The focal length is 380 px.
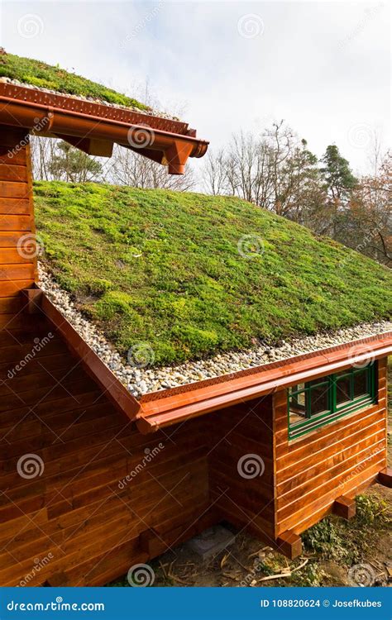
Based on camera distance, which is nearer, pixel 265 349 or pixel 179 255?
pixel 265 349

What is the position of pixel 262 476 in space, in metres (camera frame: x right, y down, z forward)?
(0.89, 2.22, 5.13)

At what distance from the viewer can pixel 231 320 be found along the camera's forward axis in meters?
5.07

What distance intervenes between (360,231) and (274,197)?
5.69 metres

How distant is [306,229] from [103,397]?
885 centimetres

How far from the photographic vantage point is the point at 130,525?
4.87 meters

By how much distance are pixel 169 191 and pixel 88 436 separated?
7.23m

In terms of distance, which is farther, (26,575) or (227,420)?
(227,420)

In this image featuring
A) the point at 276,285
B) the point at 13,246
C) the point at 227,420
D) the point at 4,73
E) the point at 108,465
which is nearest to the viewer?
the point at 4,73

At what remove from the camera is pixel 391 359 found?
662 inches

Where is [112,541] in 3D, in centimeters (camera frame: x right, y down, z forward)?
(-102, 282, 469)

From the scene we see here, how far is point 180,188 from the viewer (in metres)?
23.6

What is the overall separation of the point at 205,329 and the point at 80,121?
8.29 feet

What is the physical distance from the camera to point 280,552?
5.04m

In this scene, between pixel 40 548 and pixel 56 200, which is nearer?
pixel 40 548

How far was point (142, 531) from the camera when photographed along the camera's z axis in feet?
16.3

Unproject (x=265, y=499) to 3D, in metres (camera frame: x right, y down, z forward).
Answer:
(0.94, 2.54, 5.14)

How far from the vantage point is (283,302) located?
6.14m

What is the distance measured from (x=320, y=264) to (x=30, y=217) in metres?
6.56

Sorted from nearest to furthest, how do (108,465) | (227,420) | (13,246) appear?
(13,246)
(108,465)
(227,420)

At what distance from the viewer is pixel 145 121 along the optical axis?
12.2 feet

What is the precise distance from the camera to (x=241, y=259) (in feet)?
23.9

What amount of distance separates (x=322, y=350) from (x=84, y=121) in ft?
13.0
